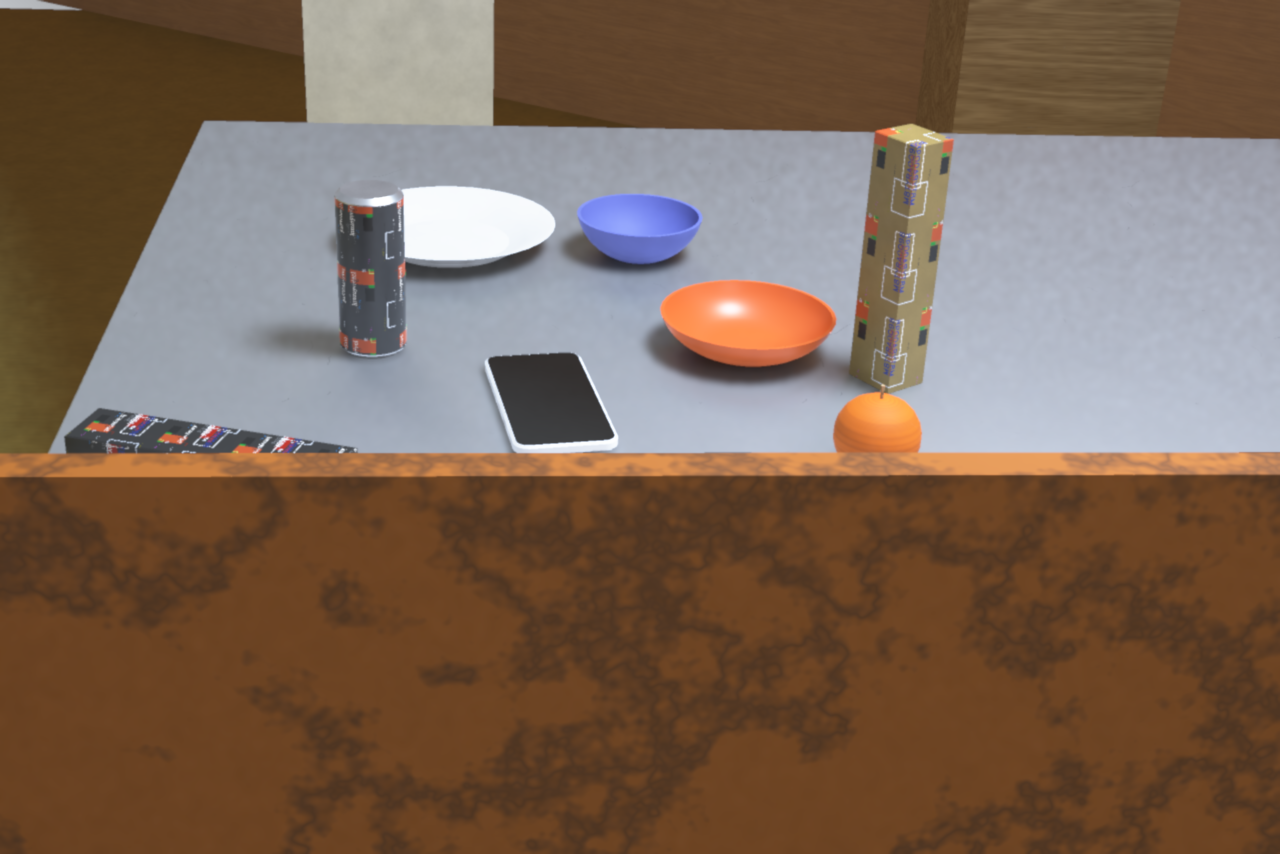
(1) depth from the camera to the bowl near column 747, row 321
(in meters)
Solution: 1.47m
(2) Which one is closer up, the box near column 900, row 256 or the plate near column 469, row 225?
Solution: the box
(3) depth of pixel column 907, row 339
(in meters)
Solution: 1.35m
